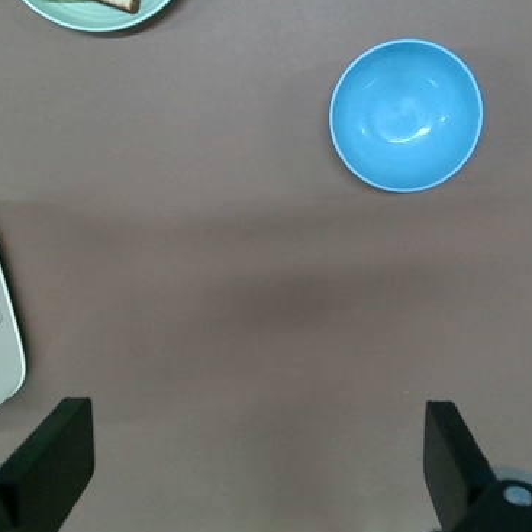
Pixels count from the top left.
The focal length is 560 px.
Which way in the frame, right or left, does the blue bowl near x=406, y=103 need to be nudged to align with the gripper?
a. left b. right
a

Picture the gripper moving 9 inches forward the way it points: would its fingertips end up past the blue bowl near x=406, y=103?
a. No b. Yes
a

